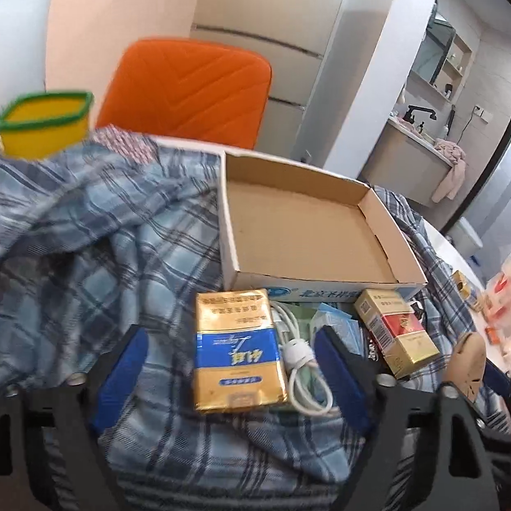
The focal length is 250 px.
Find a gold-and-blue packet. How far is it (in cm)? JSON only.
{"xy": [238, 374], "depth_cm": 14.4}
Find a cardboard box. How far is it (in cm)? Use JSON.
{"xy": [406, 346], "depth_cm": 15.8}
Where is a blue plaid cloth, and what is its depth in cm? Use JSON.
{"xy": [30, 265], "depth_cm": 15.6}
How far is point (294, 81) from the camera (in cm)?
79.4
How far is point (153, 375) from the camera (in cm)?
15.1
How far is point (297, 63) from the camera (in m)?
0.731
